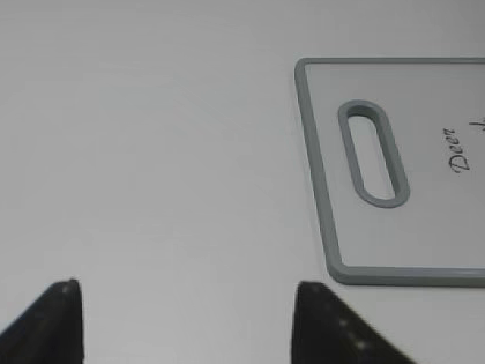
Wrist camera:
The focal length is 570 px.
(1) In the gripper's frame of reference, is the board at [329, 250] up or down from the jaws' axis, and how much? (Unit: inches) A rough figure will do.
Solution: 5 inches down
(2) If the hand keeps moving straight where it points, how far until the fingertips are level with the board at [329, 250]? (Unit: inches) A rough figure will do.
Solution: 10 inches
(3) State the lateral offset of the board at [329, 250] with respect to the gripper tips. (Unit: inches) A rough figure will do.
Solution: 4 inches to the right
